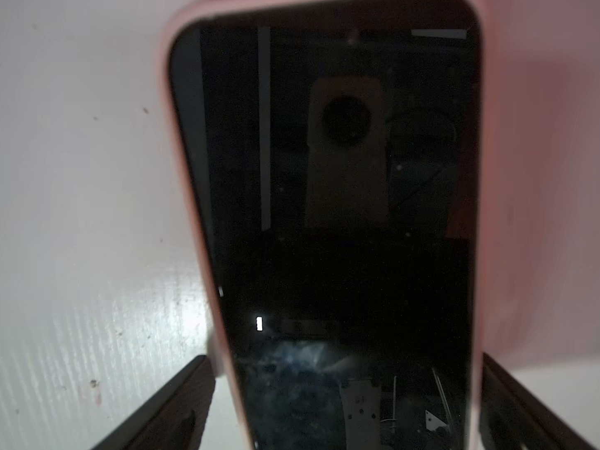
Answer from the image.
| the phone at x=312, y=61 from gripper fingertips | 4 inches. |
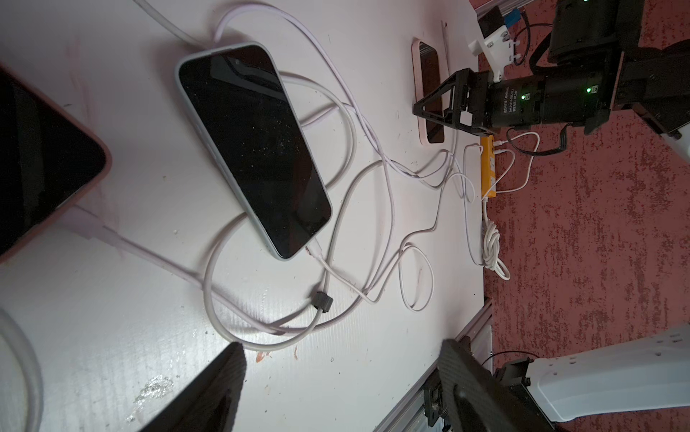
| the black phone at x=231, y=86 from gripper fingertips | 7 inches. |
